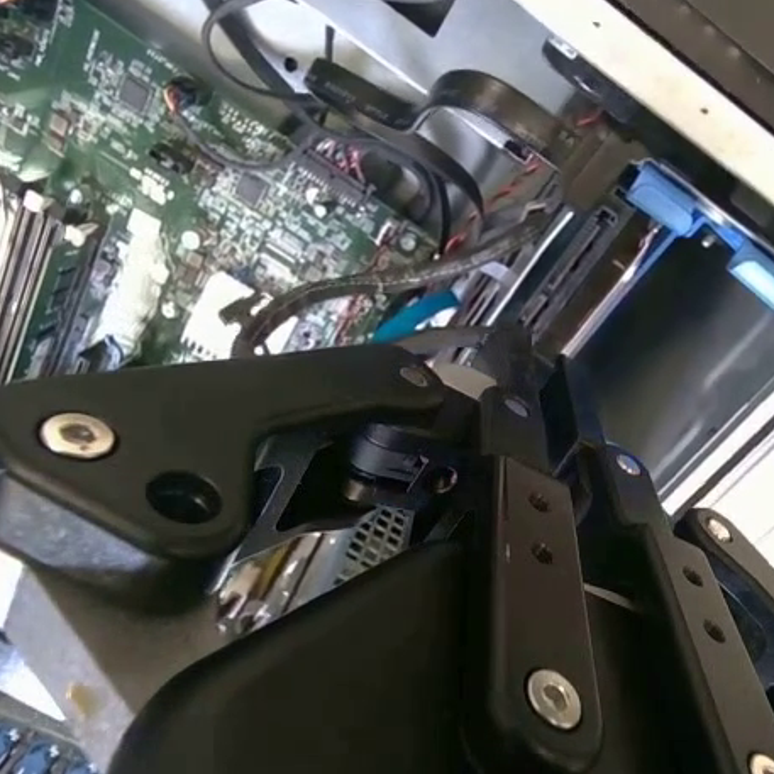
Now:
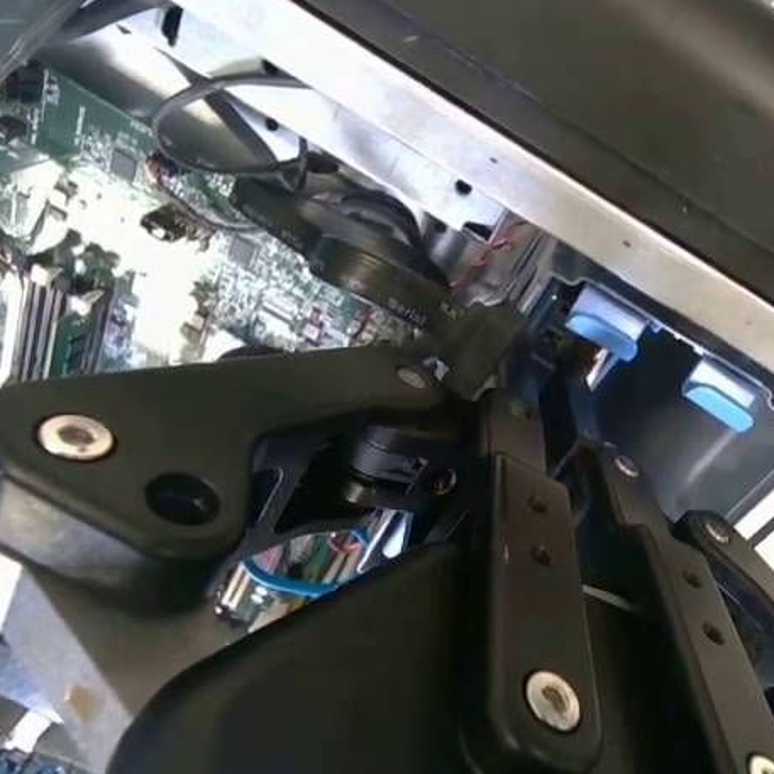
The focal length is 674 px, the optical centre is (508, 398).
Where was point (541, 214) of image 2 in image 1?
[631, 78]
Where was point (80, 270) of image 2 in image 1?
[76, 200]
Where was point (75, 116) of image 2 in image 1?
[88, 39]
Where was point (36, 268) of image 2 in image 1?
[30, 193]
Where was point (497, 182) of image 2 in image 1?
[596, 46]
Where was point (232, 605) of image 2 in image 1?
hidden
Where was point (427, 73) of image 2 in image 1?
out of view
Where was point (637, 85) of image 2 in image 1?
out of view
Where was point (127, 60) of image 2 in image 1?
out of view
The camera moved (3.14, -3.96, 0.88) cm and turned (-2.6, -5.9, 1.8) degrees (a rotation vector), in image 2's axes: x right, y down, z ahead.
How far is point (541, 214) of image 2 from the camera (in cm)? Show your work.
In image 1: (631, 78)
Lens distortion: small
With the camera's turn undone = (631, 78) rotated by (2.6, 5.9, -1.8) degrees = (697, 26)
Parallax in y = 26 - 214 = -188 px
Pixels from centre = 26 - 398 = -372 px
Depth = (focal length * move down - pixels from centre * move ahead) / parallax = (674 * (-3.96) - (-372) * 0.88) / (-188) = (-2669.04 - (-327.36)) / (-188) = -2341.68 / (-188) = 12.5 cm
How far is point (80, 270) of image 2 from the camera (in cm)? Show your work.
In image 1: (76, 200)
Lens distortion: small
With the camera's turn undone = (76, 200) rotated by (2.6, 5.9, -1.8) degrees = (157, 191)
Parallax in y = 191 - 270 = -79 px
Pixels from centre = 191 - 398 = -207 px
Depth = (focal length * move down - pixels from centre * move ahead) / parallax = (674 * (-3.96) - (-207) * 0.88) / (-79) = (-2669.04 - (-182.16)) / (-79) = -2486.88 / (-79) = 31.5 cm
